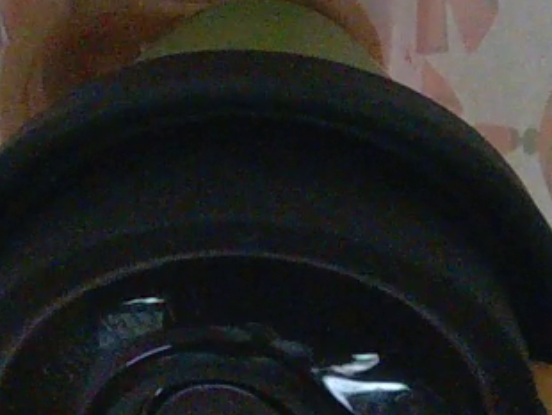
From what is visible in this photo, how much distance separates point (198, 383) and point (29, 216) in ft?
0.089

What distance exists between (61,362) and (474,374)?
0.139ft

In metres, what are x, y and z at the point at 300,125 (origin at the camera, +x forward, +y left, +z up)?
(0.079, -0.003, 0.009)

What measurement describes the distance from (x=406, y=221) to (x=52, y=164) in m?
0.040

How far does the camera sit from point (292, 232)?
0.067 metres

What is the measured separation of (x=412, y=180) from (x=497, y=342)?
0.020 metres

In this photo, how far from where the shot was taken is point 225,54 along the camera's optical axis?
0.080 meters

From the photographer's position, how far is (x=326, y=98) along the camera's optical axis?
77 mm

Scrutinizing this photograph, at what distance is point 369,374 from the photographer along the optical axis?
74 mm

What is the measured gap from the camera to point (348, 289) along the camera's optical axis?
7.1 centimetres

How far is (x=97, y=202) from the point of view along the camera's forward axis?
0.073 meters

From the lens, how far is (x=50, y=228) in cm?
7.3

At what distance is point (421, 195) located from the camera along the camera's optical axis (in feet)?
0.264

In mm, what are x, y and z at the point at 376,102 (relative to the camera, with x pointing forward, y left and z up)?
(78, -11, 12)

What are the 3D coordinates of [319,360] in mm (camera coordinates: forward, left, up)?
(73, -4, -15)

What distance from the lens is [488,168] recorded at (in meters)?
0.082

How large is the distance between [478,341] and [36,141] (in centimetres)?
5.2
